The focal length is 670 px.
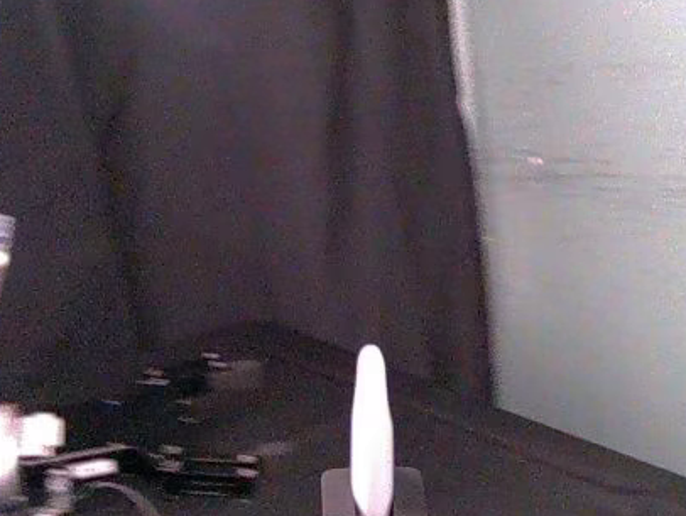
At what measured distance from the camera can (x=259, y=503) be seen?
1.645ft

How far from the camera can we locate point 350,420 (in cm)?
60.8

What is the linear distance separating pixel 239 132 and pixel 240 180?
0.195 feet

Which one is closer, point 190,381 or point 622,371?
point 190,381

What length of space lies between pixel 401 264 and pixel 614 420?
334 millimetres

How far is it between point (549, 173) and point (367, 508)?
75.0 centimetres

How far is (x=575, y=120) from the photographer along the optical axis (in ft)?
2.584

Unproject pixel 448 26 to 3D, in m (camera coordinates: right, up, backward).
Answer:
(0.137, 0.301, -0.859)

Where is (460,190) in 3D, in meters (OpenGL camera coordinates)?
(0.155, 0.090, -0.884)

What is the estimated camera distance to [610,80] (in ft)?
2.431

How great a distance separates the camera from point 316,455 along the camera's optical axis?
556 mm

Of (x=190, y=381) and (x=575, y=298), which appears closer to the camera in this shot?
(x=190, y=381)

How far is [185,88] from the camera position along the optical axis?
30.68 inches

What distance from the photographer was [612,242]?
2.590ft

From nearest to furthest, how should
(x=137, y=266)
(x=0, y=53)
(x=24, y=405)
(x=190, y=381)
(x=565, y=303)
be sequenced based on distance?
1. (x=190, y=381)
2. (x=0, y=53)
3. (x=24, y=405)
4. (x=137, y=266)
5. (x=565, y=303)

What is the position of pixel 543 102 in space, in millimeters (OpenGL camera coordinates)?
(244, 190, -812)

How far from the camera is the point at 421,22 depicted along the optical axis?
0.847 m

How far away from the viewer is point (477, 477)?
0.507m

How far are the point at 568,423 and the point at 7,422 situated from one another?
74.2 centimetres

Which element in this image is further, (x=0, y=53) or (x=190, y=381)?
(x=0, y=53)

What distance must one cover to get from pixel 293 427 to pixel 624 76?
513 millimetres

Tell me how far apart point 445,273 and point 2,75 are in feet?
1.924

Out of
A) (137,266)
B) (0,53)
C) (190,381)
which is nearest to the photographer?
(190,381)
